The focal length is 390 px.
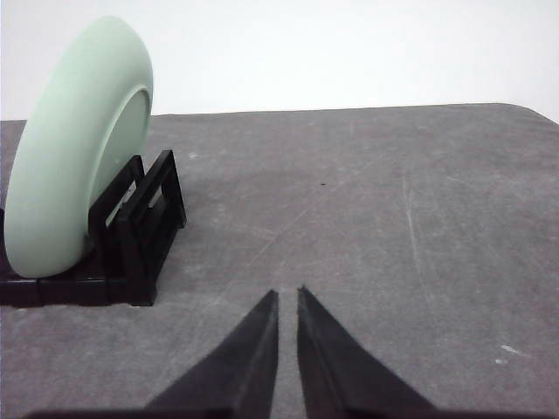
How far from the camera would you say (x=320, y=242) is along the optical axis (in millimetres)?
361

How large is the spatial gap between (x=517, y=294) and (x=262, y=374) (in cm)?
27.9

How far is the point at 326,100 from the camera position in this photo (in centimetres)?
69.8

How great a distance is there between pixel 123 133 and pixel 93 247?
8.5 centimetres

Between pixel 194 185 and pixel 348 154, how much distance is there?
0.206m

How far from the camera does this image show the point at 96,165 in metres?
0.245

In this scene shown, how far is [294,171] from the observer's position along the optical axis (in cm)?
49.1

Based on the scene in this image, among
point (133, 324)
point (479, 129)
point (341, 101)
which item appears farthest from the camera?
point (341, 101)

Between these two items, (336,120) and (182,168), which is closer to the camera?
(182,168)

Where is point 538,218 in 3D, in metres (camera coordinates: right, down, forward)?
(0.244, 0.010, 0.386)

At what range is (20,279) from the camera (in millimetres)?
291

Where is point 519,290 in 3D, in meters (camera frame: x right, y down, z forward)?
(0.177, 0.062, 0.302)

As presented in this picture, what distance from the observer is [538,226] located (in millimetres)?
374

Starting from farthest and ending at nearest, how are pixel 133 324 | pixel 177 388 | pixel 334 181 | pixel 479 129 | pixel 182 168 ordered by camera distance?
pixel 479 129 > pixel 182 168 > pixel 334 181 > pixel 133 324 > pixel 177 388

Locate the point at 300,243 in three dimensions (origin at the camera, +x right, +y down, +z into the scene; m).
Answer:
(0.013, 0.033, 0.361)

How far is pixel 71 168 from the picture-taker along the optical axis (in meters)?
0.224

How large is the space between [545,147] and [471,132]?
9.7cm

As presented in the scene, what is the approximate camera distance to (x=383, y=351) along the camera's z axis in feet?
0.844

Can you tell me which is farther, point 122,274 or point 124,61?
point 122,274

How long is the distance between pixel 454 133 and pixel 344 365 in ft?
1.886

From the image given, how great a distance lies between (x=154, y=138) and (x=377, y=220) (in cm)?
37.8

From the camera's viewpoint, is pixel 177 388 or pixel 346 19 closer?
pixel 177 388

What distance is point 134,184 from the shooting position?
1.043 ft
